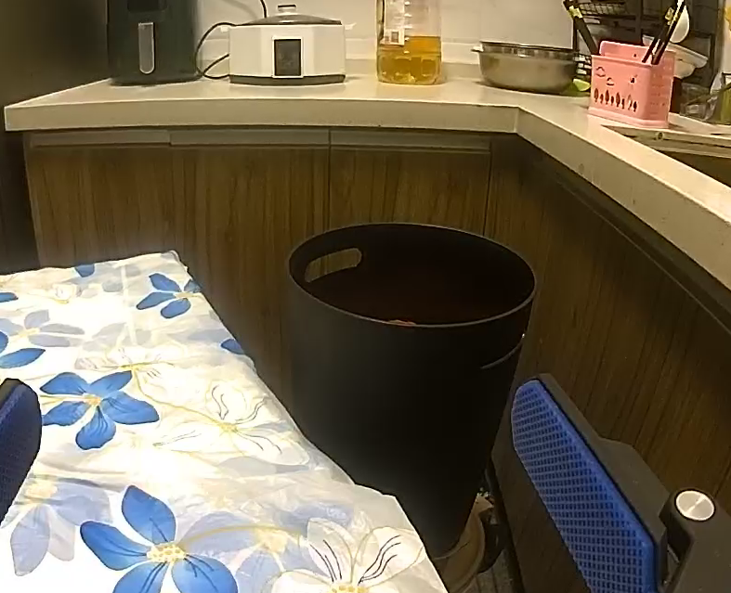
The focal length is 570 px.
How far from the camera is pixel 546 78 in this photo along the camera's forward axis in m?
1.243

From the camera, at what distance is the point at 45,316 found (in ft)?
1.726

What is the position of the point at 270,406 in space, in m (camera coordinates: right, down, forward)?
(-0.074, 0.089, 0.451)

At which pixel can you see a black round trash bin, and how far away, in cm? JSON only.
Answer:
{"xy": [410, 355], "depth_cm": 41.8}

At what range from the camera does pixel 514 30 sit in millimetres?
1418

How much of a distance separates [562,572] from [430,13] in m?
1.154

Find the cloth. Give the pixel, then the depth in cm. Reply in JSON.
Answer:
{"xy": [112, 457], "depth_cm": 35.5}

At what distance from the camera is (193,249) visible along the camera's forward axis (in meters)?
1.069

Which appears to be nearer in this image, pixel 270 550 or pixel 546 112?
pixel 270 550

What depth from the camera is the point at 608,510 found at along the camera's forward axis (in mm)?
85

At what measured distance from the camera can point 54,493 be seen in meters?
0.316

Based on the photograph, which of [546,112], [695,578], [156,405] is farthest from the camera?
[546,112]

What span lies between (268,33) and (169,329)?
81.2 cm

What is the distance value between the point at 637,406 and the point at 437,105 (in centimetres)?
61.2

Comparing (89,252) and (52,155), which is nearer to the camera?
(52,155)

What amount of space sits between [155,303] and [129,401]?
0.623 ft

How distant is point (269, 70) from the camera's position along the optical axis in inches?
44.58

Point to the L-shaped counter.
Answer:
(605, 142)

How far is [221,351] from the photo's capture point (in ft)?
1.700

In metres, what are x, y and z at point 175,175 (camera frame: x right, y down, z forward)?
(-0.350, -0.222, 1.004)
